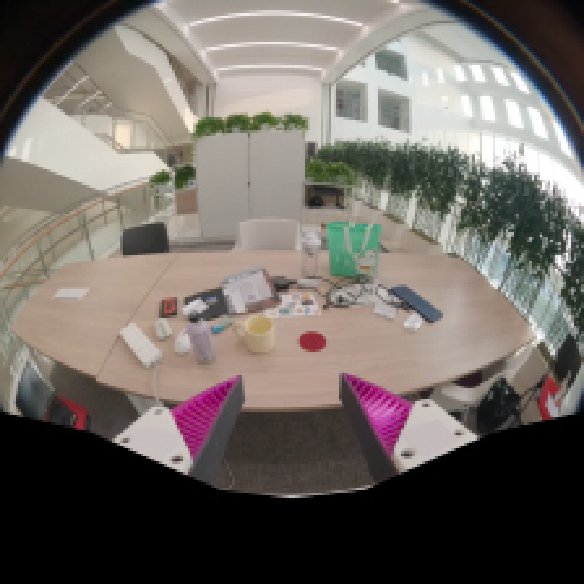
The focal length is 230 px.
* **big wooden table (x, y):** (105, 327)
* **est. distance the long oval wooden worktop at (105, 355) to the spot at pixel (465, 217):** 3514 mm.
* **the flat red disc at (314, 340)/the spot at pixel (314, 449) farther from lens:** The spot at pixel (314, 449).
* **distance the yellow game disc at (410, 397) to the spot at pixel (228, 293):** Not in view.
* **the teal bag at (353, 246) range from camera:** 1031 mm.
